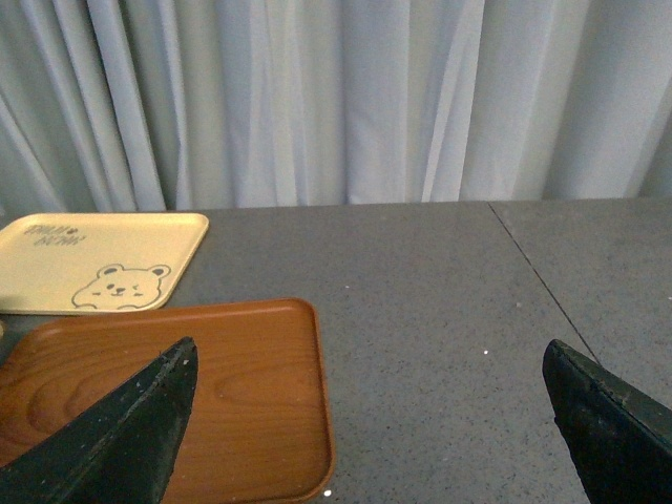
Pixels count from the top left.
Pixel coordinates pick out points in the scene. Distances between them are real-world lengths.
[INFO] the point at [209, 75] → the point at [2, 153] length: 342 mm.
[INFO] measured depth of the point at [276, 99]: 589 mm.
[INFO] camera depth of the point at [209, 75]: 590 mm.
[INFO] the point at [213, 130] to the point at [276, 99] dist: 118 mm.
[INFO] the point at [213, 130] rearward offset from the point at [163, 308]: 151 mm.
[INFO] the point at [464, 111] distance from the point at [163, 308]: 481 mm.
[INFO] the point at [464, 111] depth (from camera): 594 mm.
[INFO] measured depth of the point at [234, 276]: 534 mm.
